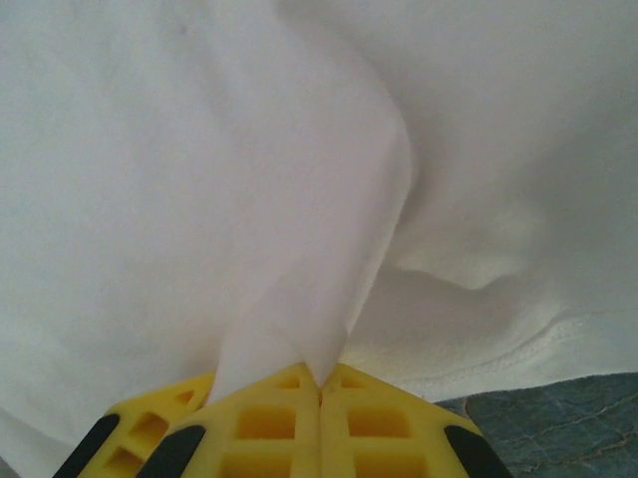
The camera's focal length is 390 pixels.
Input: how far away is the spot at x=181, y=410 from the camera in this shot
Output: About 13.3 centimeters.
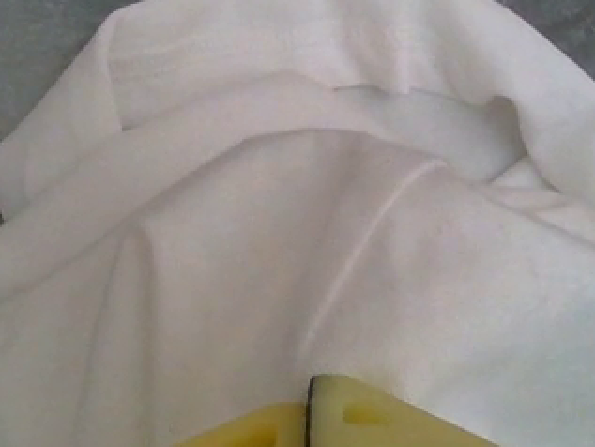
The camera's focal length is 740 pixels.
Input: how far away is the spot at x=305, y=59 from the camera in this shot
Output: About 21.9 centimeters.
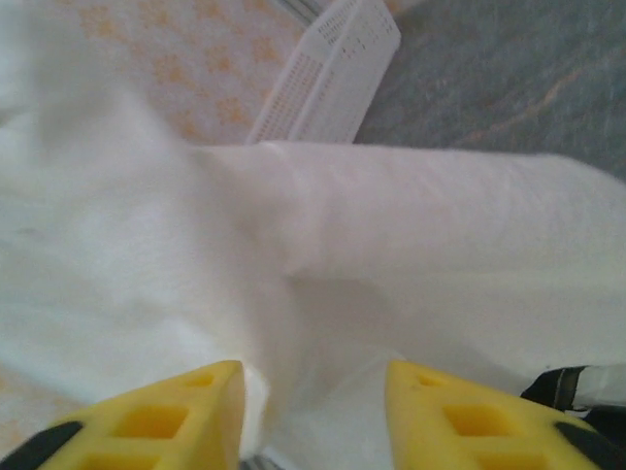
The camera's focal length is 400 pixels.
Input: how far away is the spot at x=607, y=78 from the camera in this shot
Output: About 30.8 centimeters.
